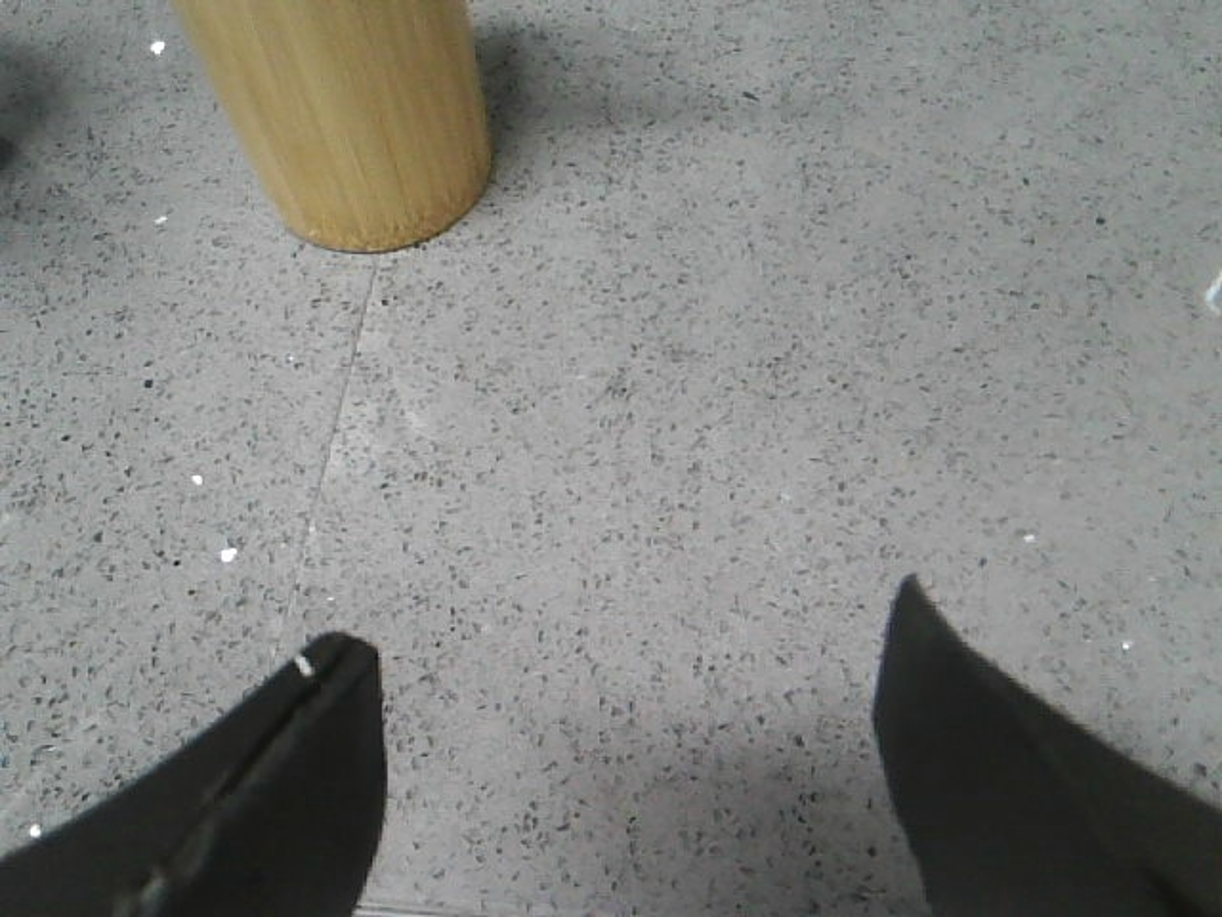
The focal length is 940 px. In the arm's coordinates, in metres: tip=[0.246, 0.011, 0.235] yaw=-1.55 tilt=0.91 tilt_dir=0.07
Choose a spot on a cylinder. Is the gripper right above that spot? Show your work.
Cylinder: pixel (350, 96)
Where the gripper would land: (664, 849)
Gap right in the image ≈ -0.076 m
Gap up in the image ≈ 0.186 m
Image right, in the arm's axes = (cos(yaw), sin(yaw)) = (cos(-1.55), sin(-1.55)) = (0.021, -1.000)
Image up, in the arm's axes = (-sin(yaw), cos(yaw)) = (1.000, 0.021)
Move = gap right × image right + gap up × image up = -0.076 × (0.021, -1.000) + 0.186 × (1.000, 0.021) = (0.184, 0.080) m
New position = tip + move = (0.246, 0.011) + (0.184, 0.080) = (0.430, 0.091) m
Distance to move = √(0.184² + 0.080²) = 0.201 m
Lined up (within 0.02 m)? 0.201 ≥ 0.02, so no
